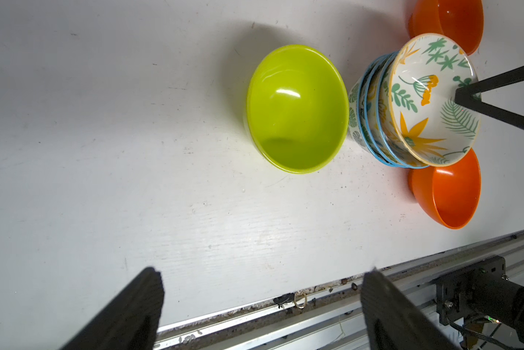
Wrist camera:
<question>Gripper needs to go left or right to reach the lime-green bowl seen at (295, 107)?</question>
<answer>My answer: right.</answer>
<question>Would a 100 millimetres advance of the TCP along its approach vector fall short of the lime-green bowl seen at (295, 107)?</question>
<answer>Yes.</answer>
